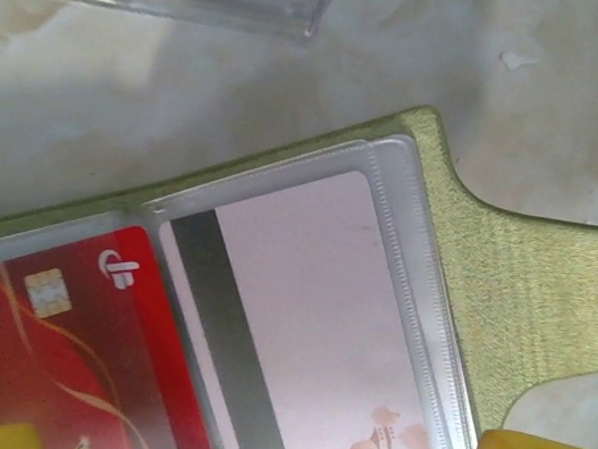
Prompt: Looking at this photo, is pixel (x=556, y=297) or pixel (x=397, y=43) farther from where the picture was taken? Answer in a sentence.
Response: Pixel (x=397, y=43) is deeper.

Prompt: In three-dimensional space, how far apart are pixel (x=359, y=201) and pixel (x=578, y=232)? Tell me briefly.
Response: Estimated: 48 millimeters.

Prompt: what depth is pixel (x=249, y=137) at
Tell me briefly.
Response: 158 millimeters from the camera.

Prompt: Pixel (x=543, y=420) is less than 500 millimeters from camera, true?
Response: yes

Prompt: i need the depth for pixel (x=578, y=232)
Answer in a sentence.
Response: Its depth is about 120 millimeters.

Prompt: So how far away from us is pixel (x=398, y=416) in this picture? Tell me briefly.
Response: About 130 millimeters from the camera.

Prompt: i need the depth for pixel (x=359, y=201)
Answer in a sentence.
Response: That's 124 millimeters.

